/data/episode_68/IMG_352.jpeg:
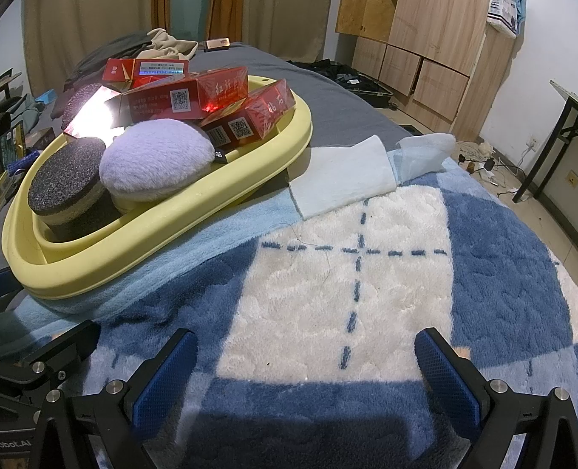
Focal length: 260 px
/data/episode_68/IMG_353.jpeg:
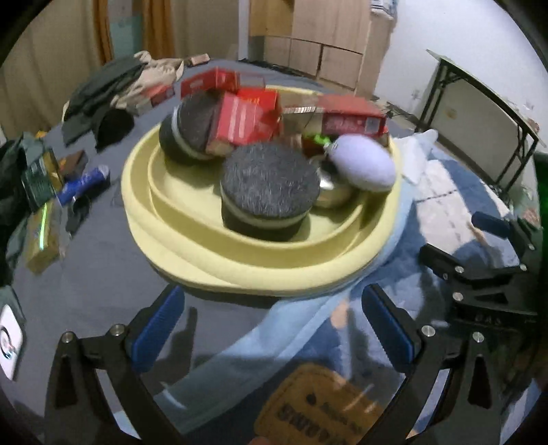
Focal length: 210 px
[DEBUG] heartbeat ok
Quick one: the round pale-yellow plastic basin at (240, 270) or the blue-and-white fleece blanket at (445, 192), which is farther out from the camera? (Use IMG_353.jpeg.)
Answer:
The blue-and-white fleece blanket
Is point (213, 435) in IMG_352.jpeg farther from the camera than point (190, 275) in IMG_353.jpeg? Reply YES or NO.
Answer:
NO
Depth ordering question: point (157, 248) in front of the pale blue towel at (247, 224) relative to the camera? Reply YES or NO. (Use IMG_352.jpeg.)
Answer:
YES
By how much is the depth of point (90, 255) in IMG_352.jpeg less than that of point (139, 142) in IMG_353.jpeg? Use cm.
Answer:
8.5cm
